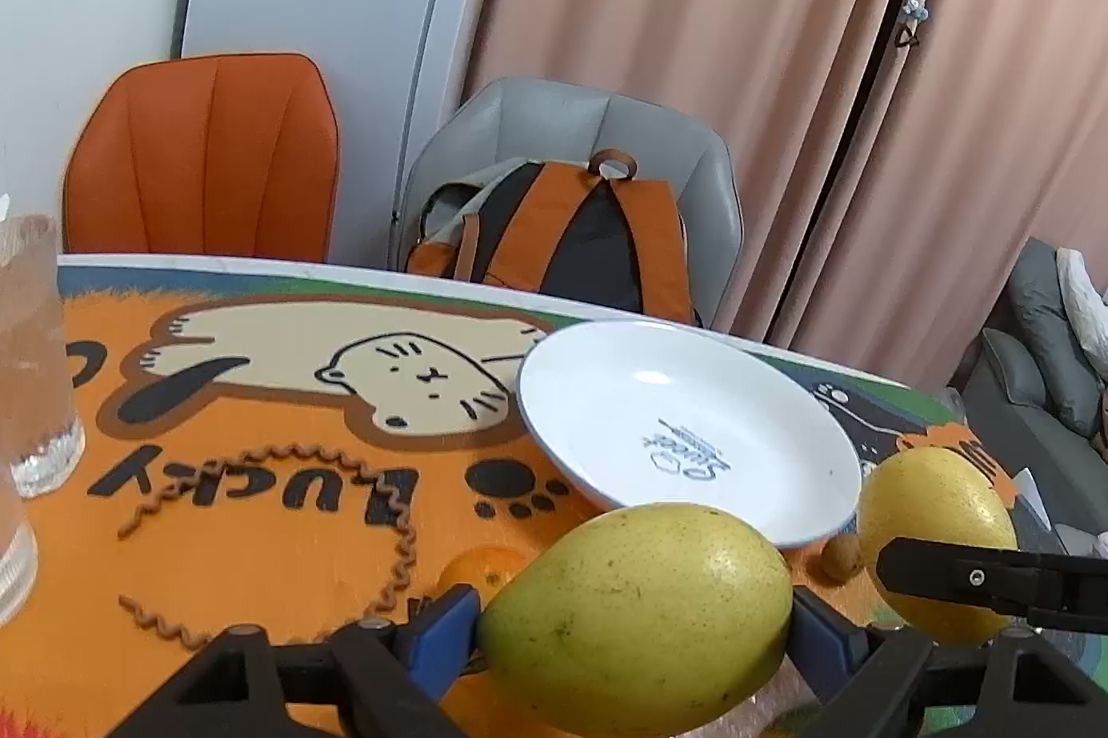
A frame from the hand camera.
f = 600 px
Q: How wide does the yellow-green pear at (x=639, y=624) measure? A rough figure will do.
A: About 70 mm.
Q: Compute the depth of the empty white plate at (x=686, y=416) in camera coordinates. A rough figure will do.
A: About 389 mm.
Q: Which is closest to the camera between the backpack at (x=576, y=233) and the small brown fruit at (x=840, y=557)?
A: The small brown fruit.
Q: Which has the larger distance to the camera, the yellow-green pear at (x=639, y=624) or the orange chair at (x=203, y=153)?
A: The orange chair.
